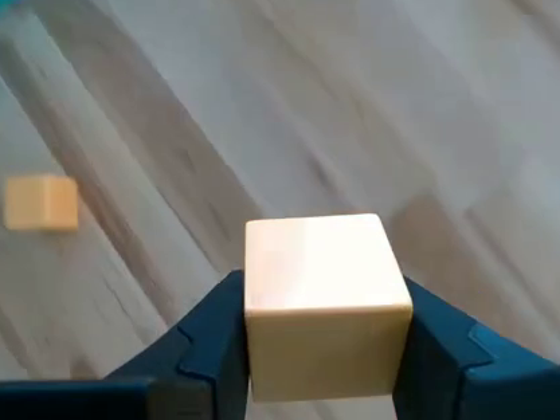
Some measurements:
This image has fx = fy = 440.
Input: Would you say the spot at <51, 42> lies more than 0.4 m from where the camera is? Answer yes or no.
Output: no
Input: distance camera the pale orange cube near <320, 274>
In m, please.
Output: Around 0.087 m.
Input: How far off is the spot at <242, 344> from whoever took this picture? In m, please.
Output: Its depth is about 0.084 m.
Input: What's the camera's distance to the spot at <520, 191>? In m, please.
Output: 0.236 m.
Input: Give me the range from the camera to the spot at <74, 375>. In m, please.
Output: I'd say 0.270 m.
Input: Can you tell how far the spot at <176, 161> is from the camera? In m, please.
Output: Maybe 0.267 m.
